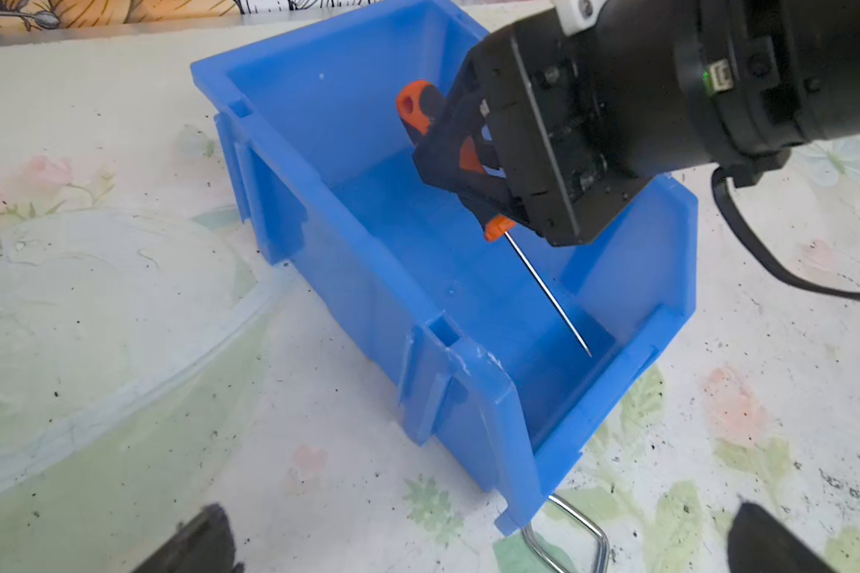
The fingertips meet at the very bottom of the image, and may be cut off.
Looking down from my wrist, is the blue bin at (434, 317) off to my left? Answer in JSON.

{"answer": true}

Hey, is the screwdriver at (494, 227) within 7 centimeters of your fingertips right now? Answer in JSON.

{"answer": false}

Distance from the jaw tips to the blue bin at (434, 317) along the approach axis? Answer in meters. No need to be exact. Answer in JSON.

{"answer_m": 0.10}

